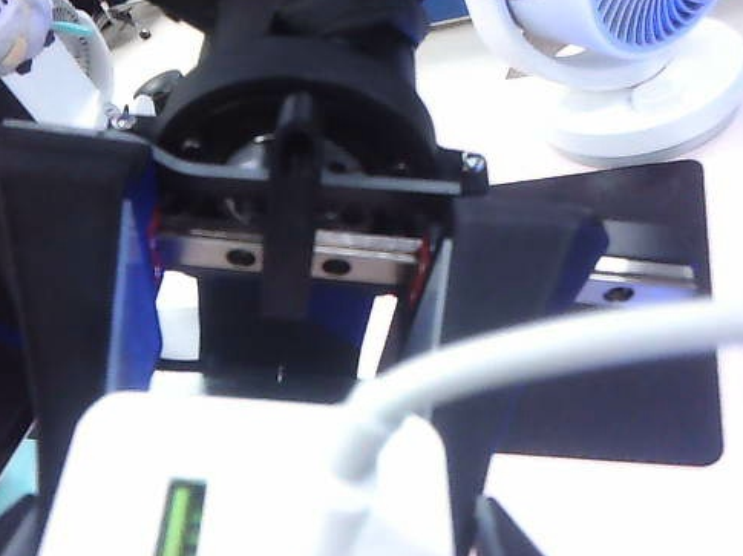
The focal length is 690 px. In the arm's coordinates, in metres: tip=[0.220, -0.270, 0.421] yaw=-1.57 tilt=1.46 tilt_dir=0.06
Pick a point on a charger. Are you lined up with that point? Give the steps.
Charger: at (238, 504)
Spot straight below the gripper: (257, 506)
Gap right in the picture ≈ 0.009 m, ignoring height (the point only appears left of the landing spot because of the viewpoint)
Gap up in the picture ≈ -0.011 m
Picture right, in the arm's axes = (cos(yaw), sin(yaw)) = (cos(-1.57), sin(-1.57)) = (0.001, -1.000)
Picture up, in the arm's axes = (-sin(yaw), cos(yaw)) = (1.000, 0.001)
Move = gap right * picture right + gap up * picture up = 0.009 * (0.001, -1.000) + (-0.011) * (1.000, 0.001) = (-0.011, -0.009) m
Goal = tip + move = (0.220, -0.270) + (-0.011, -0.009) = (0.209, -0.279) m
Length of the move = sqrt((-0.011)^2 + (-0.009)^2) = 0.014 m
Lined up (within 0.02 m)? 0.014 < 0.02, so yes
